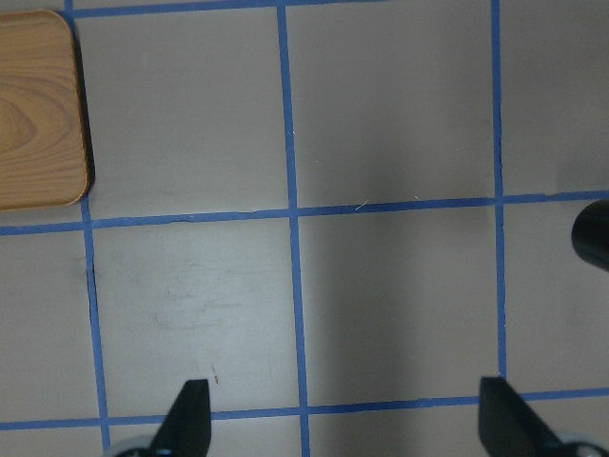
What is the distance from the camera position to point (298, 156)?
0.51m

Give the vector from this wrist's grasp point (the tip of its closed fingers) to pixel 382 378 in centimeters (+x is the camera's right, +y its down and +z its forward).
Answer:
(7.6, 12.2, 36.6)

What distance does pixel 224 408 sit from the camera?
0.53m

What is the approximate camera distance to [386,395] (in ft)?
1.73

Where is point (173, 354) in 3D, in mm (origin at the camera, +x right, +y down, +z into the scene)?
(-161, 151, 523)

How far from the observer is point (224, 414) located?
528 millimetres

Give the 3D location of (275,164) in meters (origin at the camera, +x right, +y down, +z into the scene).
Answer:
(-0.038, -0.073, 0.509)

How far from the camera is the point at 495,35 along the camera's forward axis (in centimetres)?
50.0

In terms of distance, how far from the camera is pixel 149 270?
51.7cm

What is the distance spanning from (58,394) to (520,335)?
556 millimetres

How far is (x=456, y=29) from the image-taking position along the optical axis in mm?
499

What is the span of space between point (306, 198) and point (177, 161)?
155 millimetres

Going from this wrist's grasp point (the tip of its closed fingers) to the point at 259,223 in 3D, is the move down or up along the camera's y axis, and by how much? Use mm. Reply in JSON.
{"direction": "up", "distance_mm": 64}

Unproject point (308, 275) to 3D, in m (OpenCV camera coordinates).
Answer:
(0.000, 0.056, 0.518)

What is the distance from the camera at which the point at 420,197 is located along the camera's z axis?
0.51 meters

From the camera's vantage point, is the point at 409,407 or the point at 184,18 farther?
the point at 409,407

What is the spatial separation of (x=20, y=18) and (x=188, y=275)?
346mm

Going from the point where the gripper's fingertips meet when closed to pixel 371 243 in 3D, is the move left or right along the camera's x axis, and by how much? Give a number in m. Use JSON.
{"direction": "right", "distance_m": 0.062}

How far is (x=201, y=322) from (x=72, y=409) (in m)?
0.19

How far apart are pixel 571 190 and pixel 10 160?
25.58 inches

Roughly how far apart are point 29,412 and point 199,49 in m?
0.47

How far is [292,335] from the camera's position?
52.2cm

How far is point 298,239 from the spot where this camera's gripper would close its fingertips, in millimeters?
358
